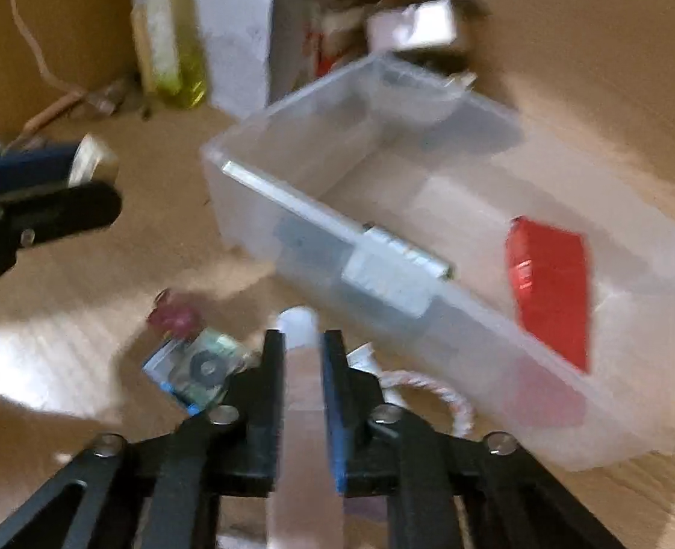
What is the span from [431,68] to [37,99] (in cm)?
41.0

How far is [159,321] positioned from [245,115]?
207mm

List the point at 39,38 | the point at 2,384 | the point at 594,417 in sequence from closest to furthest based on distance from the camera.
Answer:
the point at 594,417 → the point at 2,384 → the point at 39,38

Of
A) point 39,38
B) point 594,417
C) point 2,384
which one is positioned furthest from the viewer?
point 39,38

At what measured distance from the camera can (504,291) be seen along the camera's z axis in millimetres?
223

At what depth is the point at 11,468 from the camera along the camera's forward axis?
0.124 meters

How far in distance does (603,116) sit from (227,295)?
345 millimetres

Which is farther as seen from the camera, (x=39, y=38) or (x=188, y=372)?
(x=39, y=38)

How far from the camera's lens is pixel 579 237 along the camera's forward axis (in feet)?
0.695

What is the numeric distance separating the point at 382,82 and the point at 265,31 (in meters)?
0.094

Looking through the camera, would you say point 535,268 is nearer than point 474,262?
Yes

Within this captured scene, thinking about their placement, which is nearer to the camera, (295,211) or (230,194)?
(295,211)

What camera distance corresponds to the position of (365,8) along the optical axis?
25.2 cm

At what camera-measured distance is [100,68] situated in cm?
32.4

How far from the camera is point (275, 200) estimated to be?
153 millimetres

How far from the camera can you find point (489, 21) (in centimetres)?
25.8

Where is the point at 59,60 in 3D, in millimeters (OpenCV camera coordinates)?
(-301, -234, 272)

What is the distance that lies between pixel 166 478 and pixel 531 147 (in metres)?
0.257

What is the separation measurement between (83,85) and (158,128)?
157 millimetres

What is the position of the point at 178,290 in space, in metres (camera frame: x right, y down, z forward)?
(-0.093, 0.010, 0.204)

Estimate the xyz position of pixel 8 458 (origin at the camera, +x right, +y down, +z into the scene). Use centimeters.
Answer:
(-17.8, 10.9, 12.6)

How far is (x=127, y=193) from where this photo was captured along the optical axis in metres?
0.247

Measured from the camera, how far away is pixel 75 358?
0.170 m
